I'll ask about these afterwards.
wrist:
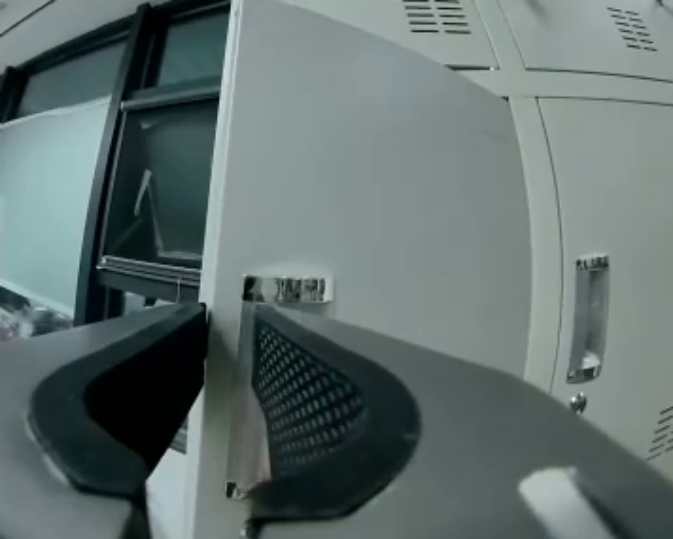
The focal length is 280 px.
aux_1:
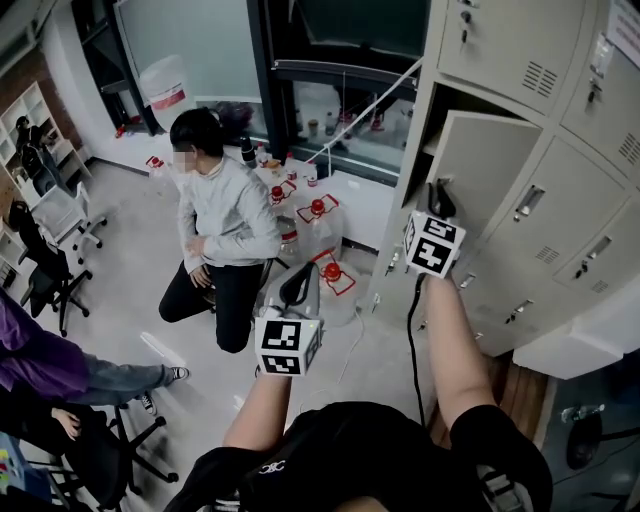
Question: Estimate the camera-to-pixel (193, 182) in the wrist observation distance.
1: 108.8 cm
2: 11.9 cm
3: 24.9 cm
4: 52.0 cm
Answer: 1

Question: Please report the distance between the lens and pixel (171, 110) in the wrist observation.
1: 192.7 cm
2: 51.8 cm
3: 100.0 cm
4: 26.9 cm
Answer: 3

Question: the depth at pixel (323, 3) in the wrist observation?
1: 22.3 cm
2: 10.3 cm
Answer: 1

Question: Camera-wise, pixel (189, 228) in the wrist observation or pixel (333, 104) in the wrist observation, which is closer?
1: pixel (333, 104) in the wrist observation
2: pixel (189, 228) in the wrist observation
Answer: 1

